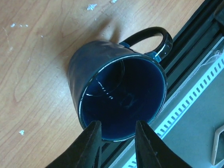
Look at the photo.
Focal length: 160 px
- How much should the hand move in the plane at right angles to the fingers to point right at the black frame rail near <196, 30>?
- 0.131 metres right, 0.030 metres up
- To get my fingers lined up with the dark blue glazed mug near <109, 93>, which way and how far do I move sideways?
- 0.011 metres left
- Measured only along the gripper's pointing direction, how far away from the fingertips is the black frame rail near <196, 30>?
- 0.193 metres
